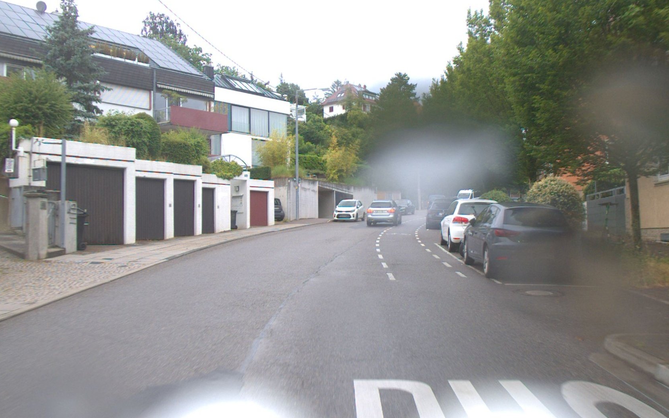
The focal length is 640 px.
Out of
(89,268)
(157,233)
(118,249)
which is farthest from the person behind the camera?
(157,233)

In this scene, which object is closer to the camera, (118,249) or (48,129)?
(118,249)

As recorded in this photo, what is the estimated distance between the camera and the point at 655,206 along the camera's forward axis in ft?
64.4

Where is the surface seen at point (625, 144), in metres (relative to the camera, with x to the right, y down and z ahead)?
(5.62, -1.19, 12.22)

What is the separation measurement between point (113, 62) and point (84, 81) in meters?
6.16

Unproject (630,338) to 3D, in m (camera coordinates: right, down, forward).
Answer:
(3.03, 1.26, 6.52)

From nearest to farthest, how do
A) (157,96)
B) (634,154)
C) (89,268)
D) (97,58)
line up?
1. (634,154)
2. (89,268)
3. (97,58)
4. (157,96)

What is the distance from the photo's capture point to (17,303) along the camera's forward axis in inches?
362

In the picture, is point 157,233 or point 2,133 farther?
point 157,233

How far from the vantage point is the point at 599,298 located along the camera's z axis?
32.6ft

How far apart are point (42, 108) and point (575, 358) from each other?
57.2 ft

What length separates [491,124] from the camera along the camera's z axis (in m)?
20.4

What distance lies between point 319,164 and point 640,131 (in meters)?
57.1

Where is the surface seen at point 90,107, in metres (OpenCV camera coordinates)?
(-12.39, -4.93, 33.11)

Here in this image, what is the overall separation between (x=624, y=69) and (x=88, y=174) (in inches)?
586

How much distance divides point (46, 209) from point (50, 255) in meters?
1.01

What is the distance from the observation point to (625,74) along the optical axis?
11.3 metres

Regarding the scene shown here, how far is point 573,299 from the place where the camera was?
9887mm

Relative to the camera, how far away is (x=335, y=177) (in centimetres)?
6331

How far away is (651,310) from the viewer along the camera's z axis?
29.6 feet

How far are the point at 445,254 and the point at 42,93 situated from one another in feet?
41.0

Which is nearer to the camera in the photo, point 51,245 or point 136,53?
point 51,245

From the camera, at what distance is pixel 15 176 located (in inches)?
685
